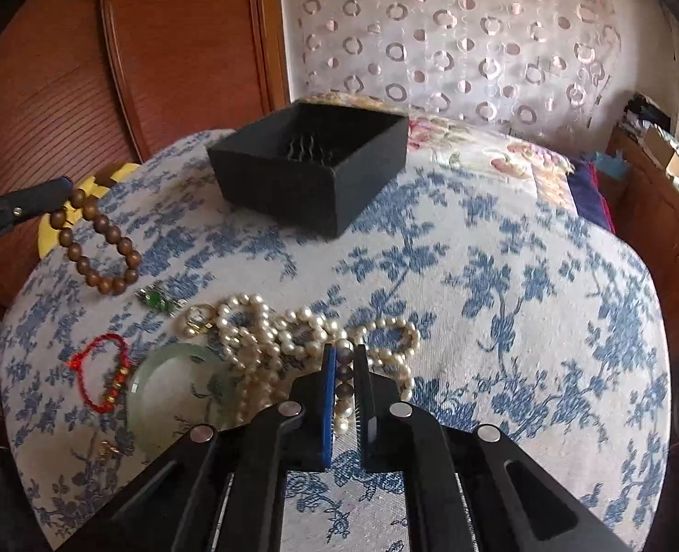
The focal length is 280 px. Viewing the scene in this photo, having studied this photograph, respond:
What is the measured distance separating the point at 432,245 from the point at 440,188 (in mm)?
79

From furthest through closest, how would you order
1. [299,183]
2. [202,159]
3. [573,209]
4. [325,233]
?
[573,209], [202,159], [325,233], [299,183]

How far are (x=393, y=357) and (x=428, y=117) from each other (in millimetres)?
1306

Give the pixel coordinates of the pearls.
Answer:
(296, 337)

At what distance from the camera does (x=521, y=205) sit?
0.738ft

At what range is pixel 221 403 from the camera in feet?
0.425

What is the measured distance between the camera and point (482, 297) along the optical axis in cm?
16.3

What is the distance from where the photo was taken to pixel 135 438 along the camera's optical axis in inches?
4.40

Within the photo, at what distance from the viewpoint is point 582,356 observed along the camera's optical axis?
12.7cm

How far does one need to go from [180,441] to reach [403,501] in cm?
9.8

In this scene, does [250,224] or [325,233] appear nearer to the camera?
[325,233]

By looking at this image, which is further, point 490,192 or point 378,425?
point 490,192

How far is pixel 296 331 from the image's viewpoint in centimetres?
15.1

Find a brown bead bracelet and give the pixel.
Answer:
(99,250)

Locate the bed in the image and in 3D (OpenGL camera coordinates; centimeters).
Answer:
(507, 268), at (11.9, 0.6, -17.7)

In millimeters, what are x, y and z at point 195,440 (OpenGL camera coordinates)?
(-40, -45, -61)

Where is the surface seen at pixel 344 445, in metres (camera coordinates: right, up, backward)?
(0.002, -0.079, -0.115)

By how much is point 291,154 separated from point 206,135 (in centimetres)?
23.1

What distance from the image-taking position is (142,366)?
13.4 cm

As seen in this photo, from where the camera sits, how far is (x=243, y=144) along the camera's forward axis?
0.233 metres
